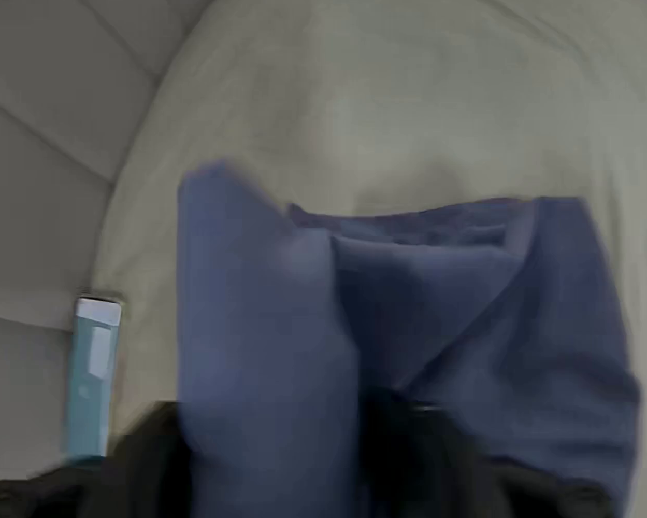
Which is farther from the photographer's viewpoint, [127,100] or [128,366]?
[127,100]

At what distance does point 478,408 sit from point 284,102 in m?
0.244

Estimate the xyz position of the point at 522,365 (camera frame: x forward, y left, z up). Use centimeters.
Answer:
(12.3, -10.3, -5.2)

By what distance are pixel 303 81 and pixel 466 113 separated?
0.433 ft

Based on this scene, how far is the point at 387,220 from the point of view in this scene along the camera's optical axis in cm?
16.2

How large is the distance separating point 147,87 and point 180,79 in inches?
1.70

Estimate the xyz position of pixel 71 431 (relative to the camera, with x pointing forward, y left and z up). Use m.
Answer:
(0.164, 0.218, -0.152)

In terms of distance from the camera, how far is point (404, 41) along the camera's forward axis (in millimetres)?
209

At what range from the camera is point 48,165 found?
171mm

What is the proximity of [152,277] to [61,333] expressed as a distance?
113mm

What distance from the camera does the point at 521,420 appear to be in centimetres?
11.3

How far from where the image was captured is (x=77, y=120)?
194 mm

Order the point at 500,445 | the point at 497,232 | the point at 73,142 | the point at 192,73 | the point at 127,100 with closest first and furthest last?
the point at 500,445 → the point at 497,232 → the point at 73,142 → the point at 127,100 → the point at 192,73

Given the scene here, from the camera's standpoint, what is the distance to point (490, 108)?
0.557 feet

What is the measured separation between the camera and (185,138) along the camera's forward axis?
23.8 cm

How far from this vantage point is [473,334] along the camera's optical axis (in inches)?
5.23

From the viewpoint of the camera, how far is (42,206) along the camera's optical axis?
0.553ft

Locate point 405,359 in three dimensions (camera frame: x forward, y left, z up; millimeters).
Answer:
(134, -40, -48)

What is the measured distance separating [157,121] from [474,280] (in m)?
0.331

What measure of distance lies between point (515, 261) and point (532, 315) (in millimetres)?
30

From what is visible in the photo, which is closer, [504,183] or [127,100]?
[504,183]

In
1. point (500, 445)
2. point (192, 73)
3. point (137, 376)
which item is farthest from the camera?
point (192, 73)

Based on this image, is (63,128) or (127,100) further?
(127,100)
